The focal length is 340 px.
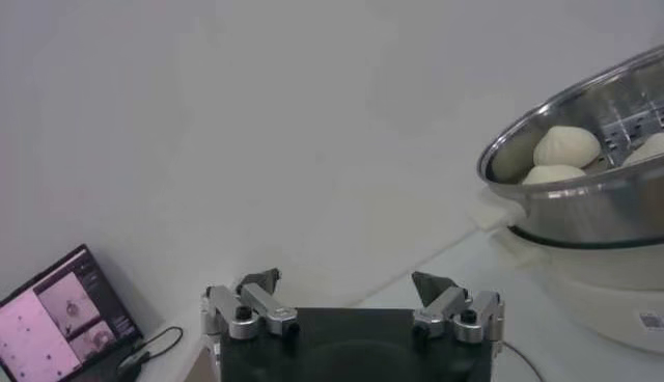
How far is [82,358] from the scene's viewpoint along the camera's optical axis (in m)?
0.801

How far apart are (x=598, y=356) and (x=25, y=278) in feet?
3.687

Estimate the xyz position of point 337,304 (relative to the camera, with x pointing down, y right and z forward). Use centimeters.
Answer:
(24.5, 1.3, 77.8)

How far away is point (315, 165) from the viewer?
716 mm

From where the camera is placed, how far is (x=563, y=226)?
0.324 m

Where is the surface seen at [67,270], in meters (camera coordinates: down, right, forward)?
(0.167, -0.599, 0.769)

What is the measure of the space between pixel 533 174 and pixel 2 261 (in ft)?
3.671

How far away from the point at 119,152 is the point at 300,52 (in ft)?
1.450

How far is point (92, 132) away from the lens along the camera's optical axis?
727 millimetres

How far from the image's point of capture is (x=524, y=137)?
0.485m

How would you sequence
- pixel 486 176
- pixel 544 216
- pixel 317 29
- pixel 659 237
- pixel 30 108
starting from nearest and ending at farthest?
pixel 659 237, pixel 544 216, pixel 486 176, pixel 317 29, pixel 30 108

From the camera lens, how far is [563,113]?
1.559 ft

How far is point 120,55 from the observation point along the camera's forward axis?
68.9 cm

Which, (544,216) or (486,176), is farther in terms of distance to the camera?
(486,176)

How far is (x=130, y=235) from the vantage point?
0.774 meters

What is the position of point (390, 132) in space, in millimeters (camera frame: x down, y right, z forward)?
(-130, 119, 695)

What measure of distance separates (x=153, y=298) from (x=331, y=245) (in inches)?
17.57

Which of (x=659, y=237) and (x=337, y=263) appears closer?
(x=659, y=237)

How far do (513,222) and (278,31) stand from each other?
0.548 metres

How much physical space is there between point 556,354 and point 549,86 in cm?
50.7

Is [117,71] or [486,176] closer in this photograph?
[486,176]

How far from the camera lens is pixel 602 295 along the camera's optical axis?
0.346 metres

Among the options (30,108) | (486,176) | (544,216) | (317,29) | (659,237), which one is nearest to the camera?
(659,237)
